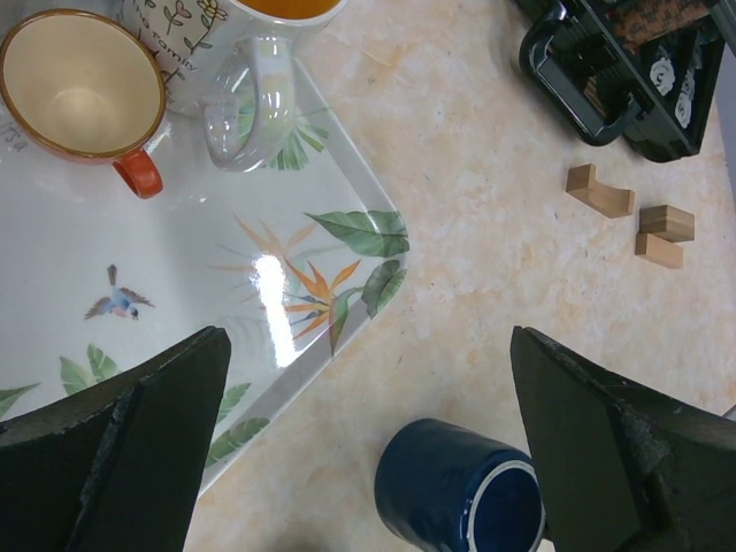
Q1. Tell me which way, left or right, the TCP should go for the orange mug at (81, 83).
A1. Left.

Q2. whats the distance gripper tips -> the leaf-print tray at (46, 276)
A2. About 195 mm.

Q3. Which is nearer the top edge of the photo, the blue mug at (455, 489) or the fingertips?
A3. The fingertips.

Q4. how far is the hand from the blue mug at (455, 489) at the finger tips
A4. About 199 mm.

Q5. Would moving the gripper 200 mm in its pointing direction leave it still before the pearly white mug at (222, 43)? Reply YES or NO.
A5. NO.

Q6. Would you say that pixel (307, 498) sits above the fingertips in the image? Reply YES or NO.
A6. NO.

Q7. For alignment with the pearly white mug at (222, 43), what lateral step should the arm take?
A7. Left by 62 mm.

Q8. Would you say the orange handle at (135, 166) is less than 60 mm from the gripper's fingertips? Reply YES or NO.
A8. NO.

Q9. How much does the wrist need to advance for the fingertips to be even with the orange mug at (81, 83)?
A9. About 160 mm.

